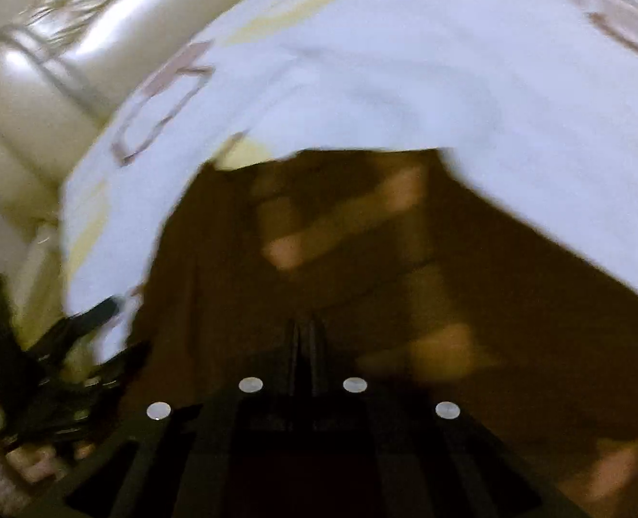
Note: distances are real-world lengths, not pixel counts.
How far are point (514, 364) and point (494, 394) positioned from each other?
0.042 feet

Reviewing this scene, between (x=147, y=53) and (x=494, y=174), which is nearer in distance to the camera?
(x=494, y=174)

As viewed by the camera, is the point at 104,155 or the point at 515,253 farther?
the point at 104,155

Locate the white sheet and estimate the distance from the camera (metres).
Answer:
(448,62), 0.155 metres

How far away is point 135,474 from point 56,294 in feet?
1.502

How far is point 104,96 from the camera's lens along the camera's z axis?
504 mm

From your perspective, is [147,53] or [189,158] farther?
[147,53]

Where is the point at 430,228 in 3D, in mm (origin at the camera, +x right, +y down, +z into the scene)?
(48, -13, 121)

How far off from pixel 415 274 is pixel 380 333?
0.028 m

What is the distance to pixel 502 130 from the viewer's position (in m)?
0.121

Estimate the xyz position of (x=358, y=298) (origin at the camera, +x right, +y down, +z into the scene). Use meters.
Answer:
(0.017, 0.017, 0.124)

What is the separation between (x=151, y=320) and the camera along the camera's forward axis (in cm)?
16.8

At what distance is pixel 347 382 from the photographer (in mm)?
82

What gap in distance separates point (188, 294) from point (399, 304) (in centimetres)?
11.9

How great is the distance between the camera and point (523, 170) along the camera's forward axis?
0.358 feet

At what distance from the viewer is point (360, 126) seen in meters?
0.166

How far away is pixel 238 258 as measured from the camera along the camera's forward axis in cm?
16.0

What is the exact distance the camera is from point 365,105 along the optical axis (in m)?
0.172

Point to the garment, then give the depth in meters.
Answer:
[352, 240], 0.136 meters
